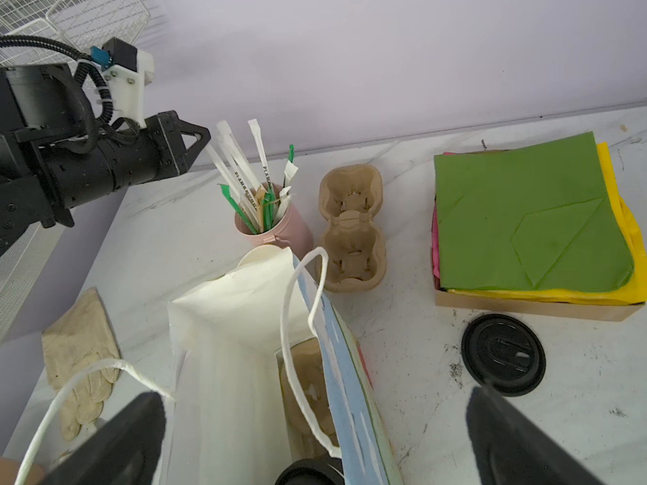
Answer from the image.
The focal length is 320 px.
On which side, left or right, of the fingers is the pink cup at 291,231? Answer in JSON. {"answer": "left"}
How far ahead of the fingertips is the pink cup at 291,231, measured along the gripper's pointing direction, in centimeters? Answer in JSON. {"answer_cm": 37.7}
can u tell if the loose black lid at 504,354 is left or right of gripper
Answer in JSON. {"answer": "right"}
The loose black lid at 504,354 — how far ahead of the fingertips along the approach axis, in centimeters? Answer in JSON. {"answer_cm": 21.4}
